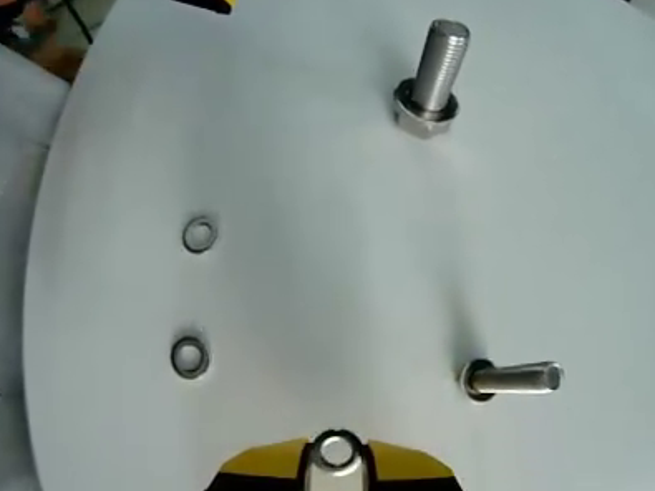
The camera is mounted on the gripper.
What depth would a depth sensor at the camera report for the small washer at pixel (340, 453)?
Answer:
0.107 m
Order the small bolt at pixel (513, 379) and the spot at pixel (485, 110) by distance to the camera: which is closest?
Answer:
The small bolt at pixel (513, 379)
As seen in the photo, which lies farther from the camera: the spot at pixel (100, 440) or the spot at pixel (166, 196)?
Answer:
The spot at pixel (166, 196)
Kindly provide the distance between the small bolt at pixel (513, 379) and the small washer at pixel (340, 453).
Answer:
0.065 m
